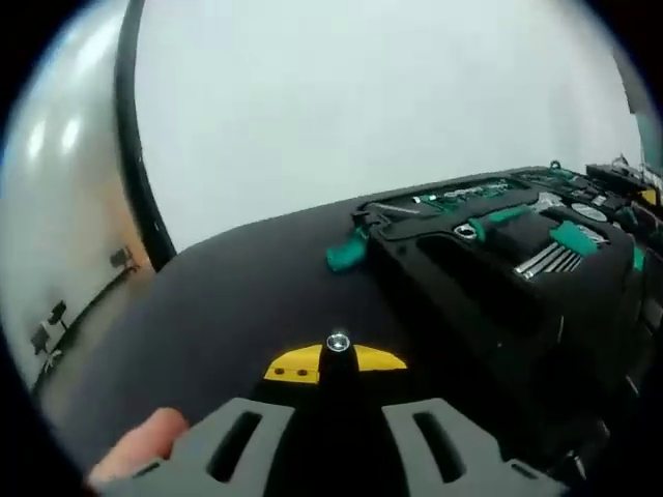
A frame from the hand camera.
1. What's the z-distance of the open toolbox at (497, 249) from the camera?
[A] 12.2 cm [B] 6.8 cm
[A] 12.2 cm
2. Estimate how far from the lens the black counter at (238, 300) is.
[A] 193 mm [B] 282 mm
[A] 193 mm
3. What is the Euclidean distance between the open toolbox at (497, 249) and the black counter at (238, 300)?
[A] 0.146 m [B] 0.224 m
[B] 0.224 m
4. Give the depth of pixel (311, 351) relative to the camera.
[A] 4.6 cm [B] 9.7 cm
[B] 9.7 cm
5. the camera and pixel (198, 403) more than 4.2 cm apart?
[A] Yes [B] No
[A] Yes
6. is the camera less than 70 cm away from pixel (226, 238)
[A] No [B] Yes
[B] Yes
